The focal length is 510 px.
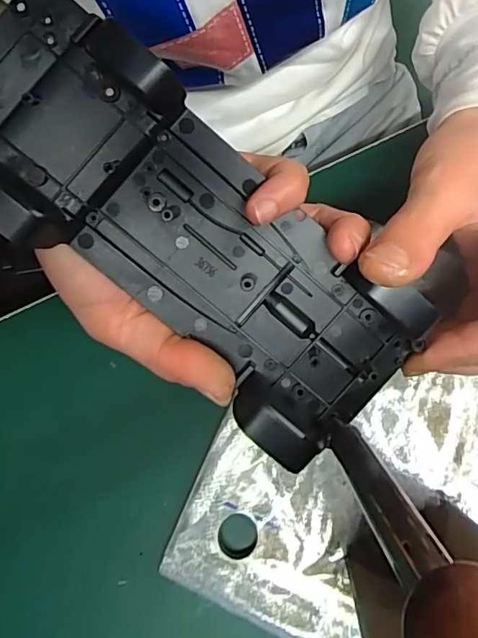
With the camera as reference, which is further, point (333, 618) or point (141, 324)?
point (333, 618)

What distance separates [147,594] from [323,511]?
3.57 inches

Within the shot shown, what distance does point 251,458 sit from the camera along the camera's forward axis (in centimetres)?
26.7

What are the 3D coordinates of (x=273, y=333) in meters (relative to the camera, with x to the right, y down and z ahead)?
(0.015, 0.003, 0.204)

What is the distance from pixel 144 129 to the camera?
0.18m

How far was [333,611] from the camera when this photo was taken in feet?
0.83

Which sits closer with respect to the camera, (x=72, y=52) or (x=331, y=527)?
(x=72, y=52)

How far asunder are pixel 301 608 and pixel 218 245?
6.65 inches

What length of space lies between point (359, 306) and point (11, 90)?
0.15m

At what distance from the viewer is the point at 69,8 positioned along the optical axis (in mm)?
165

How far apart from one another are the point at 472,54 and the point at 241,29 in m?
0.12

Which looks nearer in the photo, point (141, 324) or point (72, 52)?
point (72, 52)

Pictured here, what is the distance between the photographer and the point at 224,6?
23.4cm

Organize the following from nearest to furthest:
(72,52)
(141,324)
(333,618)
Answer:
(72,52), (141,324), (333,618)

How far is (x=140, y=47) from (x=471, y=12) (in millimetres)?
208

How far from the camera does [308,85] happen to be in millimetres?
352

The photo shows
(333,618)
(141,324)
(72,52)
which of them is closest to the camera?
(72,52)

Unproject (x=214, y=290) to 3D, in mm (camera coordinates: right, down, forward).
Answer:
(-8, -13, 200)

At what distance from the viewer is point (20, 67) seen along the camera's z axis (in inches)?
6.77

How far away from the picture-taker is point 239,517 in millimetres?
263

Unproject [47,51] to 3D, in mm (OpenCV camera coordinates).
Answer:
(-66, -95, 170)

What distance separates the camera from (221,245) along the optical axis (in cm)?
19.4

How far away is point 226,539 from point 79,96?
0.20 m
